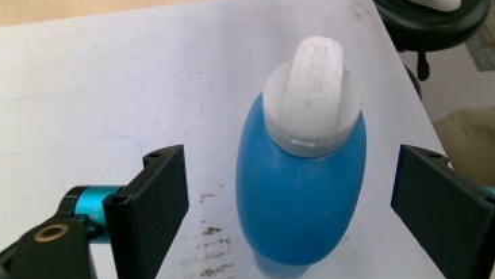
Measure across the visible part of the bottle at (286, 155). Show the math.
Real size ≈ 4.9 cm
Opposite edges: (238, 152), (364, 162)
Apparent size = √((364 − 238)² + (162 − 152)²) = 126 px
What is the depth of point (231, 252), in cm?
25.6
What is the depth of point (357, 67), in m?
0.340
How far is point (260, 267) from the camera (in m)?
0.249
